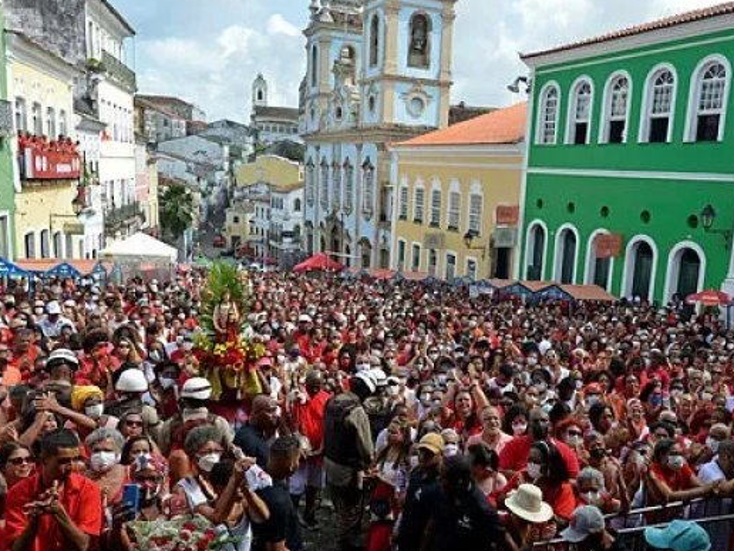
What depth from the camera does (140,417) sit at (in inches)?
196

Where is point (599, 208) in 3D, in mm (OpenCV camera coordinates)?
(7542, -2170, 21302)

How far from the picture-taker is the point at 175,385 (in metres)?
7.01

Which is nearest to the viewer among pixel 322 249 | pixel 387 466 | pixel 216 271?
pixel 387 466

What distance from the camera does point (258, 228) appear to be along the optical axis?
6525 cm

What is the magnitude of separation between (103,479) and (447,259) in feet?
87.8

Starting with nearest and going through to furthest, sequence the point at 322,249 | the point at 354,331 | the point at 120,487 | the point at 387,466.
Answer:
the point at 120,487 < the point at 387,466 < the point at 354,331 < the point at 322,249

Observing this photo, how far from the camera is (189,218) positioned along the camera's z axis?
191 ft

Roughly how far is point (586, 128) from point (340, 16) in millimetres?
28959

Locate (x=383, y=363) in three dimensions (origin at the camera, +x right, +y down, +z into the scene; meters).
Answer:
(0.23, 1.22, 9.13)

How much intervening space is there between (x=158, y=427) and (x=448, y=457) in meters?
2.57

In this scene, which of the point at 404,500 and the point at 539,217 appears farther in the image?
the point at 539,217

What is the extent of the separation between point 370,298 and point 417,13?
2240 cm

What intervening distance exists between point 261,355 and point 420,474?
353cm

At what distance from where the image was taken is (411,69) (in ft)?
117

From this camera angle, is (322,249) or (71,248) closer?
(71,248)

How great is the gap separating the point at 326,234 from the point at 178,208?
17.8 metres

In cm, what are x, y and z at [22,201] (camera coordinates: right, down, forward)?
(-1017, -218, 1965)

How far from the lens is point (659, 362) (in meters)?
9.83

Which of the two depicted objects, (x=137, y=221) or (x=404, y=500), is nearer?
(x=404, y=500)

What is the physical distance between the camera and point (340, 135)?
40.9m

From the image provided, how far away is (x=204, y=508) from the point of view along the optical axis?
3710 millimetres

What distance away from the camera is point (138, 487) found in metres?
3.91
